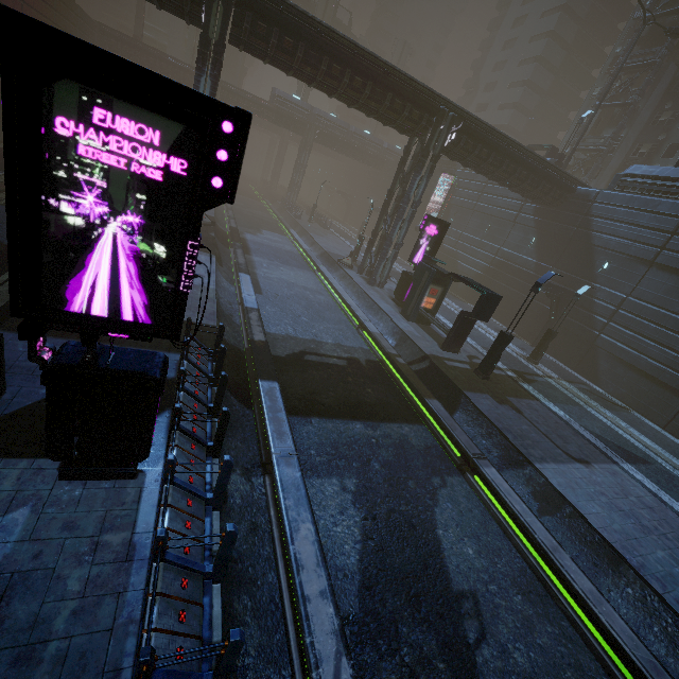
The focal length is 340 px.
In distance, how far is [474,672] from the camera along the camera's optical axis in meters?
6.23

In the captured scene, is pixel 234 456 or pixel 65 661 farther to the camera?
pixel 234 456

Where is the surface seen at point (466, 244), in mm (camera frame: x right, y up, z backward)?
(13479, 10095, -36094)

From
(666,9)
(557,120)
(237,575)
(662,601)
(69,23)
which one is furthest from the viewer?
(557,120)

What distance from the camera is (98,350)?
16.8ft

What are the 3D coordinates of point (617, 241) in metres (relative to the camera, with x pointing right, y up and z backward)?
(19.03, 6.71, -23.20)

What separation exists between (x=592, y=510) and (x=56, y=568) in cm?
1276

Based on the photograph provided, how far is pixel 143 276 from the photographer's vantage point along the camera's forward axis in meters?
4.60

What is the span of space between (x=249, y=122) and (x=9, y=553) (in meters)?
6.39

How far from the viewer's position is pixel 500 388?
1625 cm

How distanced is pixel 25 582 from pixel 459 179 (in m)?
44.1

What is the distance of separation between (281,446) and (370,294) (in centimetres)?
1645

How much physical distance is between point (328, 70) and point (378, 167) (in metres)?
40.4

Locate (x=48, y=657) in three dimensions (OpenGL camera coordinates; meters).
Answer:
(-3.30, -3.60, -3.85)

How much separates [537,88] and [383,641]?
6979 centimetres

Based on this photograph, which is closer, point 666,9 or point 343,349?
point 343,349

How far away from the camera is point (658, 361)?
66.5 ft

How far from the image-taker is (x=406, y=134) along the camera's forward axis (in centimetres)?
2209

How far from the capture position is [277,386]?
34.9 ft

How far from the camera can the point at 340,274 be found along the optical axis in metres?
27.5

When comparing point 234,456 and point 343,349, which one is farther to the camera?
point 343,349

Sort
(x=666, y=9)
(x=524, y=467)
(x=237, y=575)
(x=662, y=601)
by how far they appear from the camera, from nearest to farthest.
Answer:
(x=237, y=575) < (x=662, y=601) < (x=524, y=467) < (x=666, y=9)

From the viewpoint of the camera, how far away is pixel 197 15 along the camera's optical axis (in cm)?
1595
